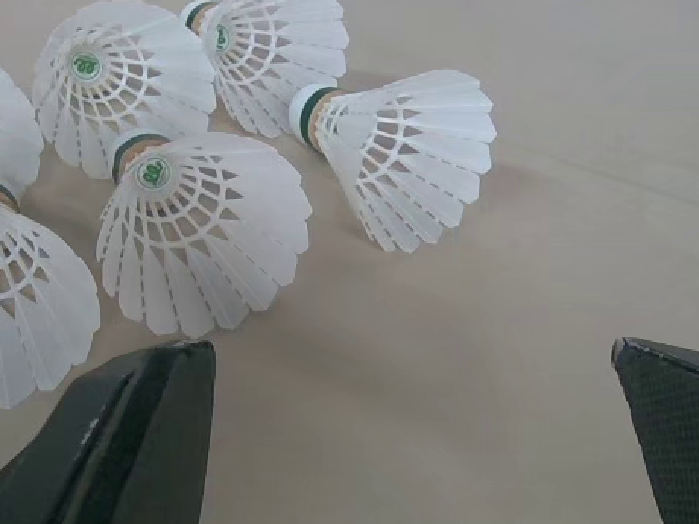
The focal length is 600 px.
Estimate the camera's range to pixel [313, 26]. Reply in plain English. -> Pixel [313, 26] appears at a camera distance of 0.250 m.
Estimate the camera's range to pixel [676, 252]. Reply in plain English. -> Pixel [676, 252] appears at a camera distance of 0.201 m.
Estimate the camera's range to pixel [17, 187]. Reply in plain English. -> Pixel [17, 187] appears at a camera distance of 0.209 m.
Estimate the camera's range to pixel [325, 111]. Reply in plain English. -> Pixel [325, 111] appears at a camera distance of 0.213 m.
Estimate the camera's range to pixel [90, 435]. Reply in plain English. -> Pixel [90, 435] appears at a camera distance of 0.063 m.
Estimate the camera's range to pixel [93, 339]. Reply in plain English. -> Pixel [93, 339] appears at a camera distance of 0.167 m.
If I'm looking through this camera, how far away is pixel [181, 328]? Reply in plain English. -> Measured from the camera, pixel [181, 328] is 0.171 m away.
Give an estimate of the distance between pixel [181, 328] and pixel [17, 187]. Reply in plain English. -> Pixel [17, 187] lies at a distance from pixel [181, 328] of about 0.089 m.
